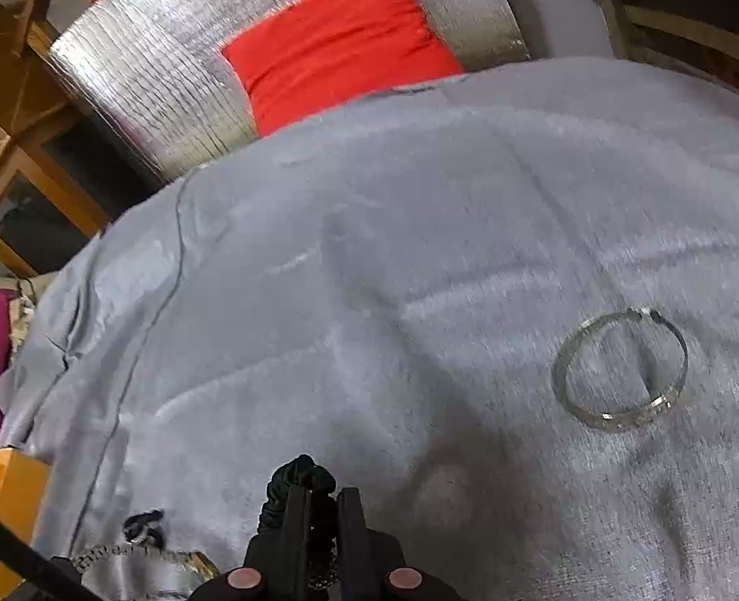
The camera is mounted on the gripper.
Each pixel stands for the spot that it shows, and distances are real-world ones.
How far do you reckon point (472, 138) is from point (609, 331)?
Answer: Roughly 0.259 metres.
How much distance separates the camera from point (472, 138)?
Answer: Maybe 0.371 metres.
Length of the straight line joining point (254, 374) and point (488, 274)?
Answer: About 0.167 metres apart.
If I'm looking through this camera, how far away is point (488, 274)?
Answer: 0.235 metres or so.
